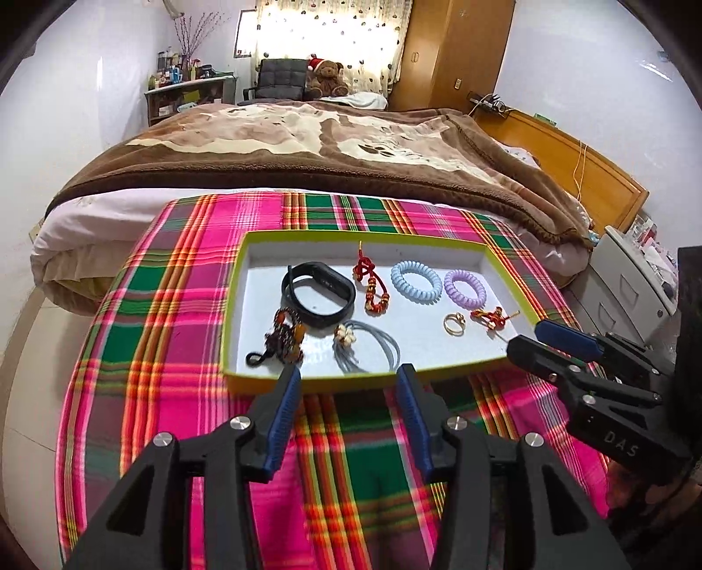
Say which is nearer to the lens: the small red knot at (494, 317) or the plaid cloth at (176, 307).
plaid cloth

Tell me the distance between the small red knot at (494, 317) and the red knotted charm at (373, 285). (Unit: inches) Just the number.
4.8

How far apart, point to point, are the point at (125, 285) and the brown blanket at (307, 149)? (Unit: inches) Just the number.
24.5

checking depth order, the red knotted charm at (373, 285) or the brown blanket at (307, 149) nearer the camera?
red knotted charm

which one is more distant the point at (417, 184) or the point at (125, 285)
point at (417, 184)

